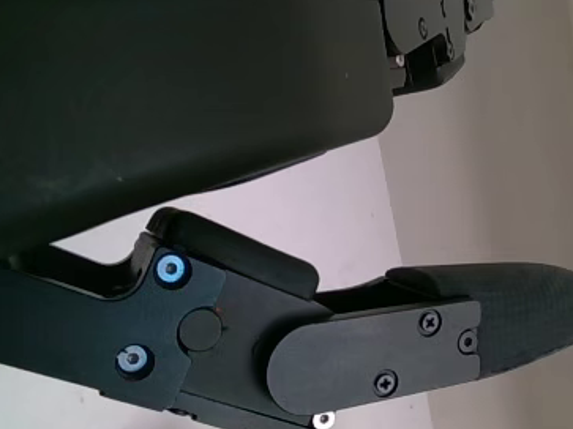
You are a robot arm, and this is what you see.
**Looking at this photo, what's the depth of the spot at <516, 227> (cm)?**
51.2 centimeters

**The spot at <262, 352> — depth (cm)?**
8.0 centimeters

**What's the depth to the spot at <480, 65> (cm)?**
50.0 centimeters

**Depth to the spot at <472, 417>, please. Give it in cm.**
55.9 centimeters

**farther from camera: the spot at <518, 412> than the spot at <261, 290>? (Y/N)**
Y

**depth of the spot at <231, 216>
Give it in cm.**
30.7 centimeters

